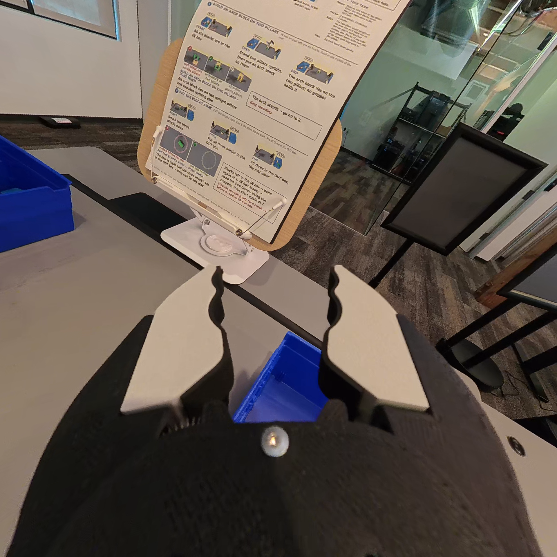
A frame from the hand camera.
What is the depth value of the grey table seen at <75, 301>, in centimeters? ~36.5 cm
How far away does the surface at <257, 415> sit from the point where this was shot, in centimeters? ~33.3 cm
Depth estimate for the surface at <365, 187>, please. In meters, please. ~4.400 m
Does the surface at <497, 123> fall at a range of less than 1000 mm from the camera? No
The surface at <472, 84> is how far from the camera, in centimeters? ~424.7 cm
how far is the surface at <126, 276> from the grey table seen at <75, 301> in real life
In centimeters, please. ~8.3 cm
